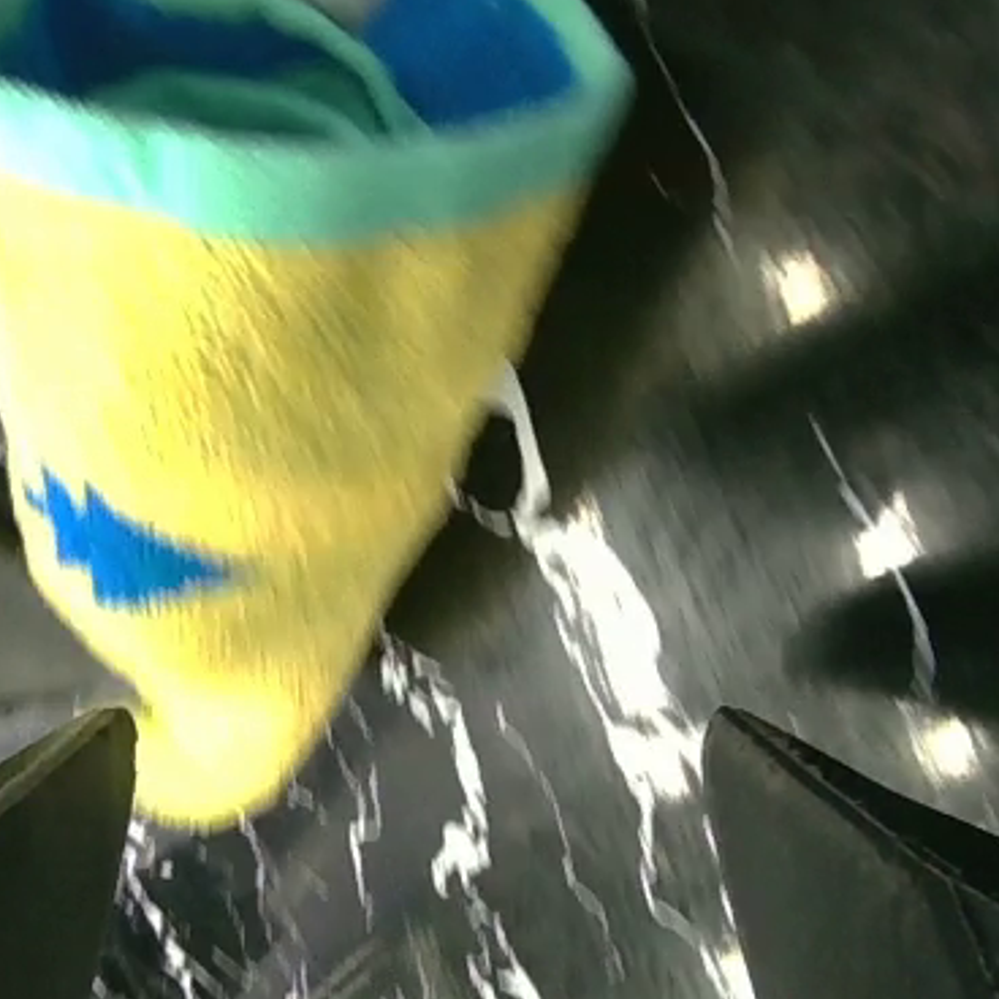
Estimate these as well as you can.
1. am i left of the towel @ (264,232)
no
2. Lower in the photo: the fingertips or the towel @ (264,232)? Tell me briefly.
The fingertips are lower in the photo.
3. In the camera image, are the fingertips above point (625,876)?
Yes.
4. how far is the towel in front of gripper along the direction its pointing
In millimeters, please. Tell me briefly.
32 mm or so.
